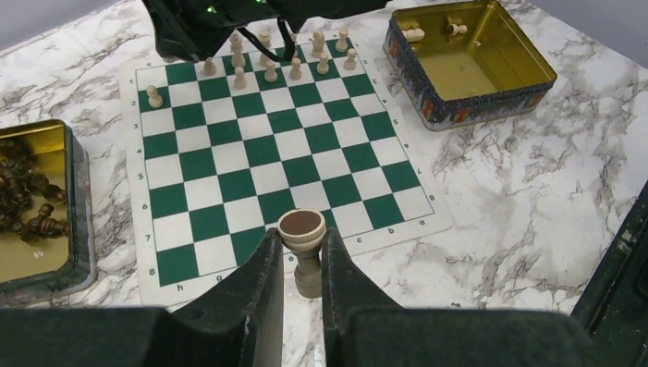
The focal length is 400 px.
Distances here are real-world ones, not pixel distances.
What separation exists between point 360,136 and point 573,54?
0.39 meters

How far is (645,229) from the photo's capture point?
1.524 feet

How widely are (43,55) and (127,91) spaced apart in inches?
5.24

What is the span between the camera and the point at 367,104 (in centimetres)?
52.2

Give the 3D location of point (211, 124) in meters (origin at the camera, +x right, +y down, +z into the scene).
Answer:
(-0.136, -0.072, 0.485)

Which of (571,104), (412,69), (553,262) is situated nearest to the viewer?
(553,262)

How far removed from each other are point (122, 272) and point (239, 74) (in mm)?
268

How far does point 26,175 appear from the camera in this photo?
1.334ft

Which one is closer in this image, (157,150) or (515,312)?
(515,312)

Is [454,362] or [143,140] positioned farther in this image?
[143,140]

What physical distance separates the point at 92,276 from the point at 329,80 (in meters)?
0.36

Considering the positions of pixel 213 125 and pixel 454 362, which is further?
pixel 213 125

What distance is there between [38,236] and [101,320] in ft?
1.46

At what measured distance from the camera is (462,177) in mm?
479

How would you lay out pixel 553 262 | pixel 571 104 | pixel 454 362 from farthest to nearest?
pixel 571 104
pixel 553 262
pixel 454 362

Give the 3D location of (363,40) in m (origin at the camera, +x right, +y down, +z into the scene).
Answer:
(0.058, -0.210, 0.587)

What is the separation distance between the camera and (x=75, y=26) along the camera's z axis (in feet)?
1.82

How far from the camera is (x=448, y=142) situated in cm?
50.4

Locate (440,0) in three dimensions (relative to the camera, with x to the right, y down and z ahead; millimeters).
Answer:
(191, -300, 655)

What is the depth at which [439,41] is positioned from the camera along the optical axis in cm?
60.8

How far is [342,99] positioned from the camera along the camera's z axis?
1.719 feet

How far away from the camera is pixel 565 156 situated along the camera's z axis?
51.0cm

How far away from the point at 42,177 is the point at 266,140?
0.23m
